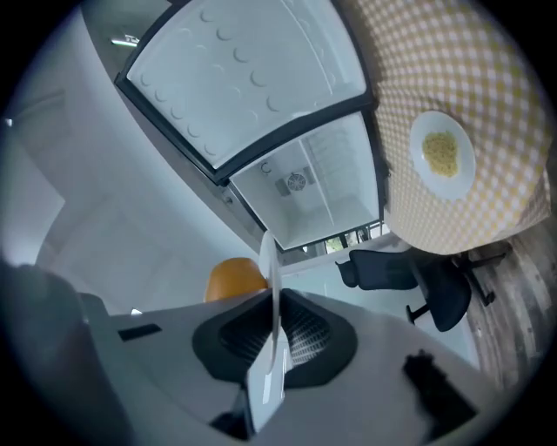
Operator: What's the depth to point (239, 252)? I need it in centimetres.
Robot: 187 centimetres
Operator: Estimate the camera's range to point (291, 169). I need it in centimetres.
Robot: 55 centimetres
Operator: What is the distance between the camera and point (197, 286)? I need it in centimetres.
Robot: 215 centimetres
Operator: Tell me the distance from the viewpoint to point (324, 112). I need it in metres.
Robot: 0.21 metres
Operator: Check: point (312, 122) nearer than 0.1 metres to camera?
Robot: no
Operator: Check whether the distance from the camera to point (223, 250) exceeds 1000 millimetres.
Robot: yes
